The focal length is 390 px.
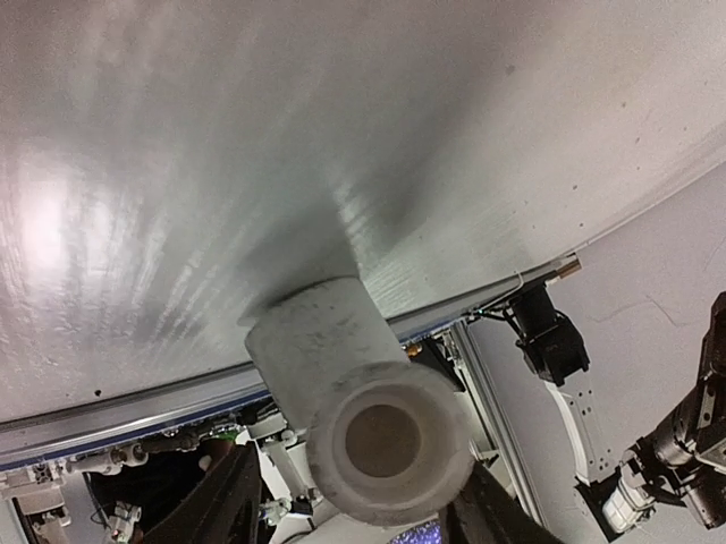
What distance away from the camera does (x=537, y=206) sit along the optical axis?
0.120m

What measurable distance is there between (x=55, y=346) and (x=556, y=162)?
120 mm

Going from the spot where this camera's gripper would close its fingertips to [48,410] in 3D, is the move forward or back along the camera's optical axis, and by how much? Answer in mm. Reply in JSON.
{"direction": "forward", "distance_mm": 22}

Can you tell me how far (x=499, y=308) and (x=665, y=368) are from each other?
15.02 inches

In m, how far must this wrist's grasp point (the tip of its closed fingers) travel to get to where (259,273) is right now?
0.057

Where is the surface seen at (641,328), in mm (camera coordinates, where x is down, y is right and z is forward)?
(116, 531, 569)

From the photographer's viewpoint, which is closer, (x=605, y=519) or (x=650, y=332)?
(x=605, y=519)

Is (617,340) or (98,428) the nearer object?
(98,428)

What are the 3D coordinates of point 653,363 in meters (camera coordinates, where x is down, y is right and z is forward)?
(0.183, 0.561, 0.554)

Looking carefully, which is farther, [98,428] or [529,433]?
[529,433]

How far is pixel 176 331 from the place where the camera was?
88 millimetres

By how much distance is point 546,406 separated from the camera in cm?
71.6

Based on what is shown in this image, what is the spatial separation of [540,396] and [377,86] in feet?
2.776

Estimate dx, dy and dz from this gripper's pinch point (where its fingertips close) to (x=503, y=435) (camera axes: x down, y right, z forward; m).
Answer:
(0.340, 0.343, 0.689)

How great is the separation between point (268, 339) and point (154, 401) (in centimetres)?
10.2

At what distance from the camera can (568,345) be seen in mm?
490

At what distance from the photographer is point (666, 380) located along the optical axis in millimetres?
535

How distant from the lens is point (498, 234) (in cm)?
13.8

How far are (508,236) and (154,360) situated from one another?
142 mm

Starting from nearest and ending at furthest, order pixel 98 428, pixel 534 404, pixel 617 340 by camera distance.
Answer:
pixel 98 428 → pixel 617 340 → pixel 534 404

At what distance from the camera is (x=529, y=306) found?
52.9 cm

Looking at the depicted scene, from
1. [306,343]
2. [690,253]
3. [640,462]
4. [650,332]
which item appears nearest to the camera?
[306,343]

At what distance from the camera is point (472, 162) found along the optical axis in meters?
0.064

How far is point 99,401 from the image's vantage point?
0.440 feet

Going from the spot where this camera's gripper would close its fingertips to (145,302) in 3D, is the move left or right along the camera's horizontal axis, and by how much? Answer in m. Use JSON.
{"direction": "left", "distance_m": 0.038}

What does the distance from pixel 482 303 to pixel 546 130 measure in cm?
38.6

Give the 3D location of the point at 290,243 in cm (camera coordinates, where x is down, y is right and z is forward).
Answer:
(-0.4, -1.1, 6.6)
